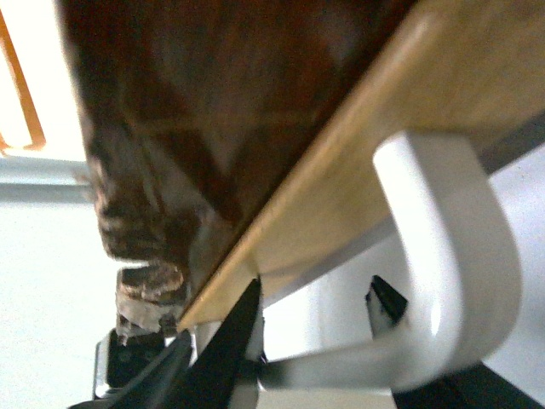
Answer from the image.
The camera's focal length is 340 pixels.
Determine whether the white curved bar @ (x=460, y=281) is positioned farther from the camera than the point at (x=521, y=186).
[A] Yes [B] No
B
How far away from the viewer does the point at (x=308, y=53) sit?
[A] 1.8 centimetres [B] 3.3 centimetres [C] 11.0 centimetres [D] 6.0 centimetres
D
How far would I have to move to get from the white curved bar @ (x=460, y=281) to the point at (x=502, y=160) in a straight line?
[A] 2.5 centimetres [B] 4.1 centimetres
B
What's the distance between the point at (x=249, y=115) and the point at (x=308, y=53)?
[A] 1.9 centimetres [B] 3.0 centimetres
A
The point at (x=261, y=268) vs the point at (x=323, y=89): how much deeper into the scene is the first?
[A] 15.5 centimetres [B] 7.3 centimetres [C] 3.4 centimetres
C
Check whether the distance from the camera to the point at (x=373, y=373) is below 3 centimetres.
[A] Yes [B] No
B
